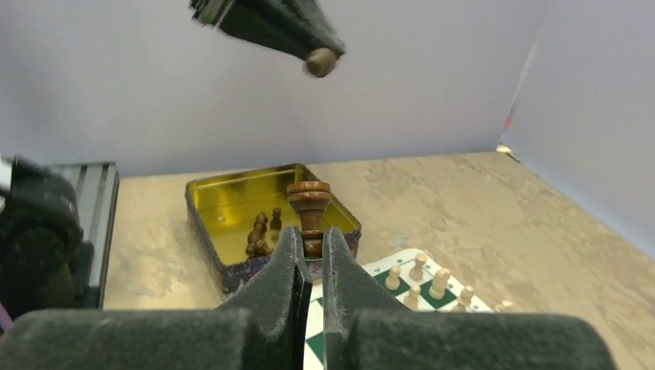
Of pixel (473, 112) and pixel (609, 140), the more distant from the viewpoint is pixel (473, 112).
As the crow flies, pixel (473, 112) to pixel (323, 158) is 310 mm.
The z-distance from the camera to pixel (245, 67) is 626 mm.
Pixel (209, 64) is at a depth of 606 mm.
